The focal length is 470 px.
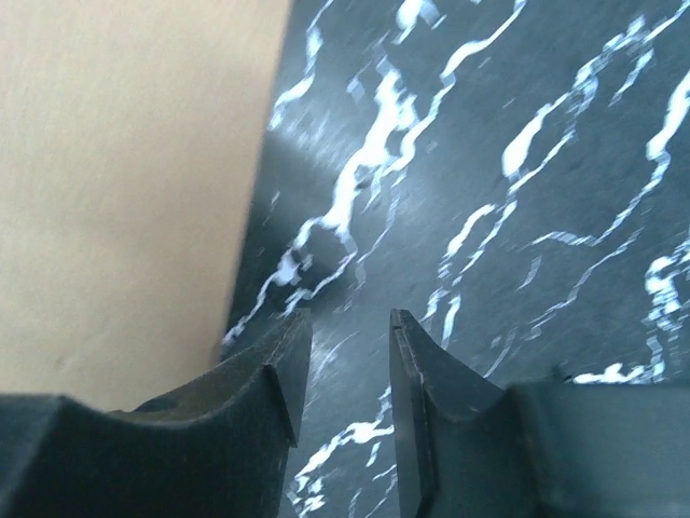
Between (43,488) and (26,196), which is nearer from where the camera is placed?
(43,488)

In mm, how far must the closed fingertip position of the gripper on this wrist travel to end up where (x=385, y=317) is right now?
51

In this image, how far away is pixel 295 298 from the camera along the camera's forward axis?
0.616 ft

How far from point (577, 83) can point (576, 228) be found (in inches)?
2.45

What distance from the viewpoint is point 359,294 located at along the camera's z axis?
0.632ft

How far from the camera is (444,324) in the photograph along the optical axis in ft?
0.666

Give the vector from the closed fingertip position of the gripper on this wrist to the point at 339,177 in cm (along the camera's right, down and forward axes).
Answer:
(-0.3, -5.0, 3.2)

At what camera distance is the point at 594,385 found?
0.033m

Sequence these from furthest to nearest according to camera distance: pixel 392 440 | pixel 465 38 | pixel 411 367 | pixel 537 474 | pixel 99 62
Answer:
1. pixel 392 440
2. pixel 465 38
3. pixel 99 62
4. pixel 411 367
5. pixel 537 474

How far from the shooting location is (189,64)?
0.163m

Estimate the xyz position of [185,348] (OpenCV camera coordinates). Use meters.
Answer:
(-0.061, 0.034, 0.184)

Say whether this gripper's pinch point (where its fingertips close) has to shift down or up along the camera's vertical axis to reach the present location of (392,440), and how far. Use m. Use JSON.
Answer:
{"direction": "down", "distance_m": 0.063}

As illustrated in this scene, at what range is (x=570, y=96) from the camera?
0.192 meters

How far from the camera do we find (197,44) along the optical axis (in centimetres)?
16.3

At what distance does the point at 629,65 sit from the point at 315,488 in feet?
0.756

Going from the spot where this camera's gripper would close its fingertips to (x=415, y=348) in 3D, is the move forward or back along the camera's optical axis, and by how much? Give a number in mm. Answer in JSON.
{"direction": "back", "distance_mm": 43}

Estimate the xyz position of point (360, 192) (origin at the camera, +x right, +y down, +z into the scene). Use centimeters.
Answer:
(0.6, -2.6, 18.4)

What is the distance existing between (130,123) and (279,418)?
0.115 metres

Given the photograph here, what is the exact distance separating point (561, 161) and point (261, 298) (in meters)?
0.139

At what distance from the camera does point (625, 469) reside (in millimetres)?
29

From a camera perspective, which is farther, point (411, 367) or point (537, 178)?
point (537, 178)

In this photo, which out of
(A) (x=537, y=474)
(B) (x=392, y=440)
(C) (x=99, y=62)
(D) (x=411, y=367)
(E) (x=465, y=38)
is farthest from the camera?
(B) (x=392, y=440)

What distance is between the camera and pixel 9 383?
174 millimetres

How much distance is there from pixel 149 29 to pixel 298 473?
182mm

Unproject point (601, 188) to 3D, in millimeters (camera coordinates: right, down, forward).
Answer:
(116, -32, 204)

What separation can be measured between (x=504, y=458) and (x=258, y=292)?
0.489 ft
